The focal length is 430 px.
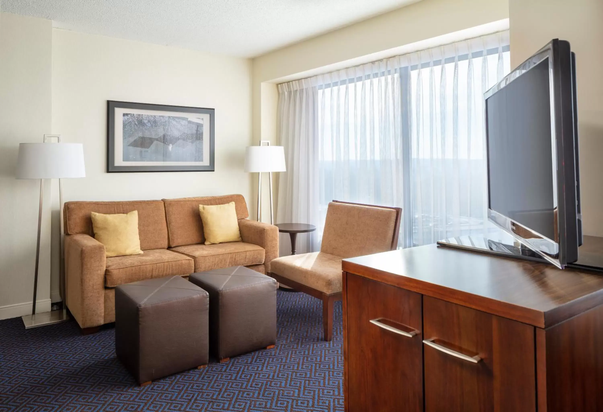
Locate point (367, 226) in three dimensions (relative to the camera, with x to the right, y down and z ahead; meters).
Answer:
(0.52, 0.16, 3.37)

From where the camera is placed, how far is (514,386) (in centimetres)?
89

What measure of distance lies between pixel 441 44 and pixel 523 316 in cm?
289

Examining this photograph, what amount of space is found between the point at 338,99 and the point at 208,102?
144 centimetres

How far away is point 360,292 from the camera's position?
1.25 m

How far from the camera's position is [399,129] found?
3.62 m

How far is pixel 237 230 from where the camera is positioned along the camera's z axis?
13.9 feet

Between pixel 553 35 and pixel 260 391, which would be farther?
pixel 260 391

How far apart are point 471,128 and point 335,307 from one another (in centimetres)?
184

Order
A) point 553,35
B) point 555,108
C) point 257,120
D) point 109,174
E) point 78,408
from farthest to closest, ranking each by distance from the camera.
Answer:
point 257,120, point 109,174, point 78,408, point 553,35, point 555,108

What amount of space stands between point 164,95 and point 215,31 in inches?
35.4

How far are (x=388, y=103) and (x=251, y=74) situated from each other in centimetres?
196

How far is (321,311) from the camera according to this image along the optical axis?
3.62 metres

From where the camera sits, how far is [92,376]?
2.48 meters

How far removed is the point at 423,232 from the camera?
3480 mm

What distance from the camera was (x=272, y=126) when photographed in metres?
4.96

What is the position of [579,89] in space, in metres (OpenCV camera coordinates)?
(1.08, -0.45, 1.66)

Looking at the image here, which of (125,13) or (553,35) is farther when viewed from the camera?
(125,13)

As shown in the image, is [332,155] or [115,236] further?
[332,155]

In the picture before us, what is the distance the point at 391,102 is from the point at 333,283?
5.54 feet

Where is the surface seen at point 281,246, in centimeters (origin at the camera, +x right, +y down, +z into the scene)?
(-23, 47, 498)

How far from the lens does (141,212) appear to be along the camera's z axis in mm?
3938

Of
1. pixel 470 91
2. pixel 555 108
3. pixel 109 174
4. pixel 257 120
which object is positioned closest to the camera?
pixel 555 108
